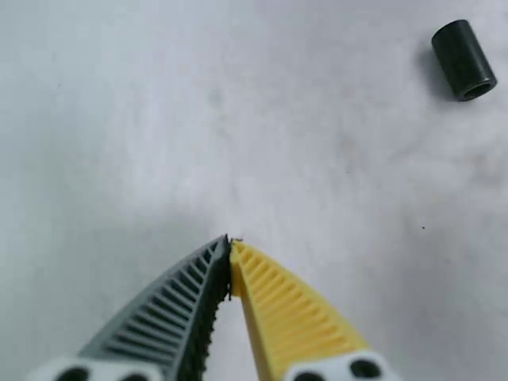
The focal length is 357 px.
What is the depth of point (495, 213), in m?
0.162
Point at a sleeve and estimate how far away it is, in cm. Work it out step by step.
Location: (464, 60)
Opposite edges: (444, 25), (479, 96)
Size in the image = sqrt((479 - 444)**2 + (96 - 25)**2) = 79 px
Physical size ~ 3.8 cm
Depth = focal length * physical size / size in the image = 357 * 3.8 / 79 = 17.2 cm
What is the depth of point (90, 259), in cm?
17.3
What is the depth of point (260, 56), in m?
0.196
